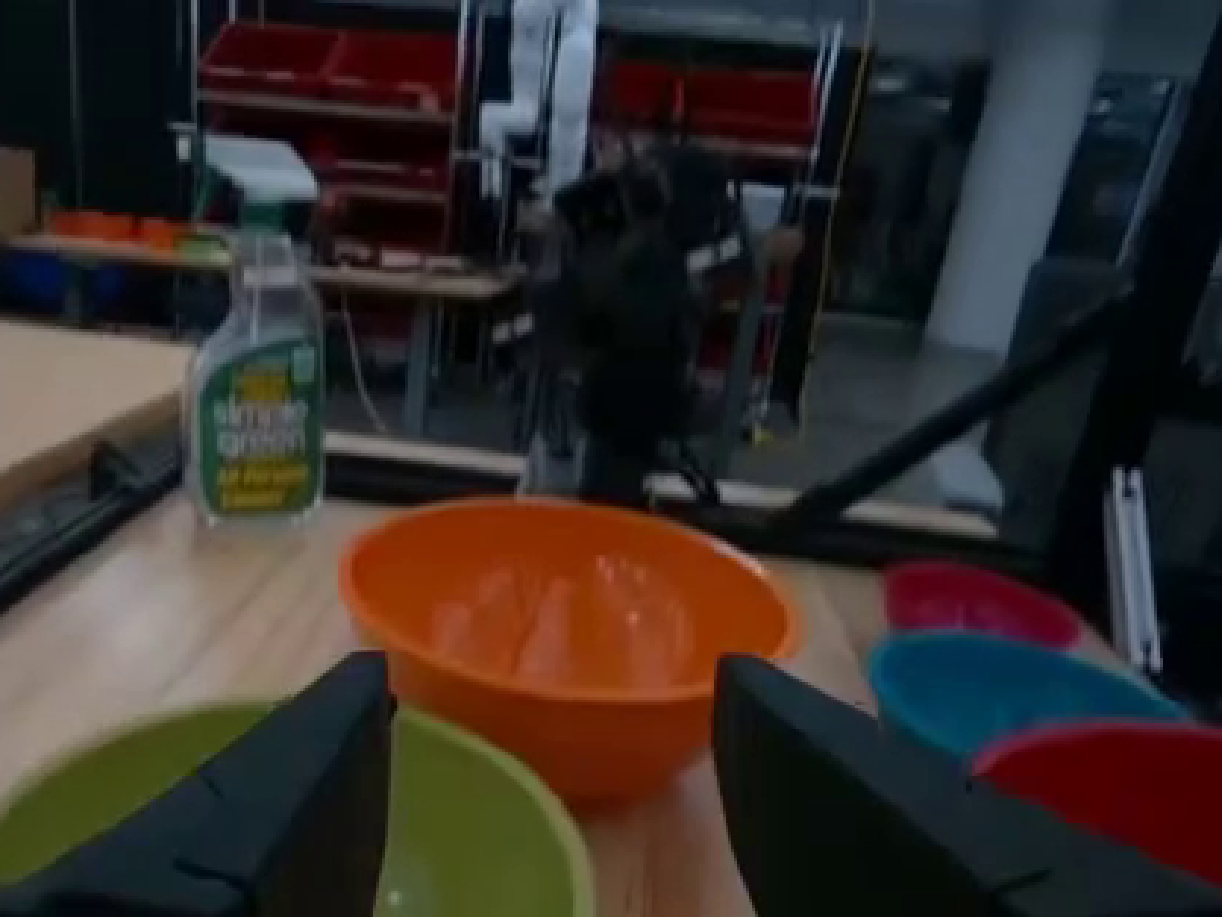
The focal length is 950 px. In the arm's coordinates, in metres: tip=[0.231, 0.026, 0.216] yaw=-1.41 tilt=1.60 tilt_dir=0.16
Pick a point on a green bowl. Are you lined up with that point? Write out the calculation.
Green bowl: pixel (418, 853)
Where the gripper would land if lowered straight down: below the image
Offset right in the image ≈ -0.019 m
Offset up in the image ≈ 0.198 m
Image right, in the arm's axes = (cos(yaw), sin(yaw)) = (cos(-1.41), sin(-1.41)) = (0.160, -0.987)
Image up, in the arm's axes = (-sin(yaw), cos(yaw)) = (0.987, 0.160)
Move = offset right * image right + offset up * image up = -0.019 * (0.160, -0.987) + 0.198 * (0.987, 0.160) = (0.192, 0.050) m
New position = tip + move = (0.231, 0.026) + (0.192, 0.050) = (0.423, 0.076) m
Distance to move = sqrt(0.192^2 + 0.050^2) = 0.198 m
Lined up (within 0.02 m)? 0.198 >= 0.02, so no
